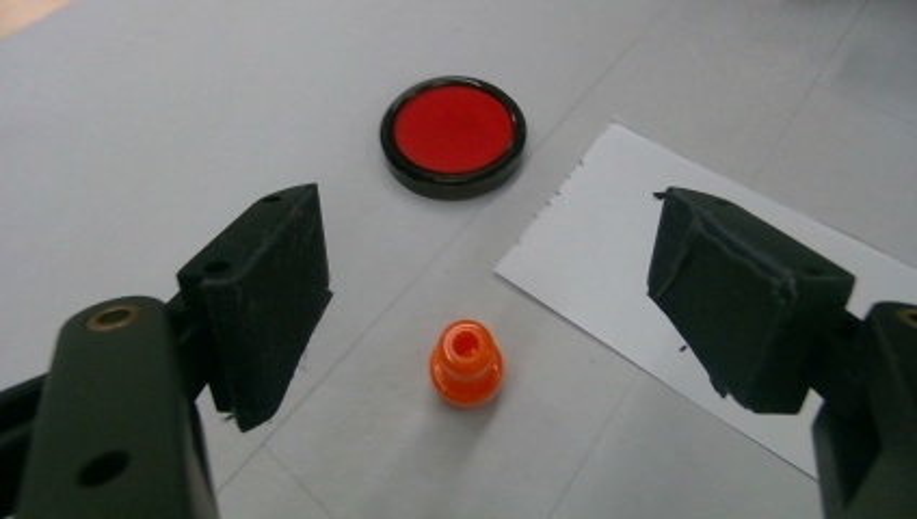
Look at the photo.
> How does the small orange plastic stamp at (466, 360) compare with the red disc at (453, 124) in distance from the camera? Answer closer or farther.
closer
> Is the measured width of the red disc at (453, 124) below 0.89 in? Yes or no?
No
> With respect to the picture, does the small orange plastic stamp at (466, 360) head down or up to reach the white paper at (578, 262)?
up
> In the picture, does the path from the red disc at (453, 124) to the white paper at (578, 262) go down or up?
down
